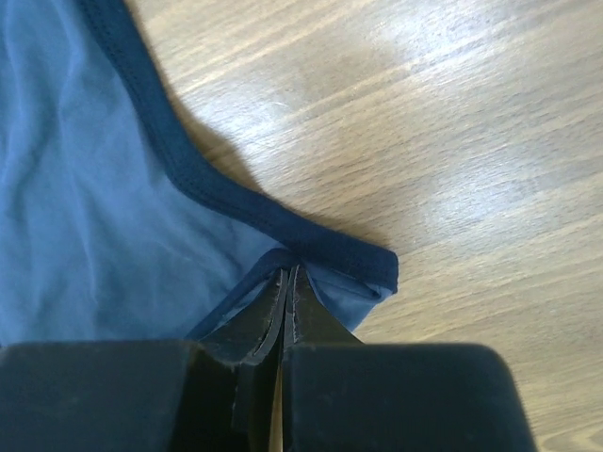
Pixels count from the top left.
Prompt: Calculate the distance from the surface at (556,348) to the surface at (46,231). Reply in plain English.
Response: Close to 10 inches.

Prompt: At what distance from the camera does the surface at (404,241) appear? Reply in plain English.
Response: It's roughly 6 inches from the lens.

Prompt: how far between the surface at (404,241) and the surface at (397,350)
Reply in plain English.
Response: They're about 5 inches apart.

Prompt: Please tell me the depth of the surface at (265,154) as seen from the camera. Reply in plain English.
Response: That's 6 inches.

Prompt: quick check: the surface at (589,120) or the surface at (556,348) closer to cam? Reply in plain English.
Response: The surface at (589,120) is the nearer one.

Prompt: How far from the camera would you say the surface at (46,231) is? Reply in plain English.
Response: The depth is 7 inches.

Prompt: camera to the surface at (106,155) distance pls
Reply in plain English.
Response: The camera is 6 inches from the surface at (106,155).

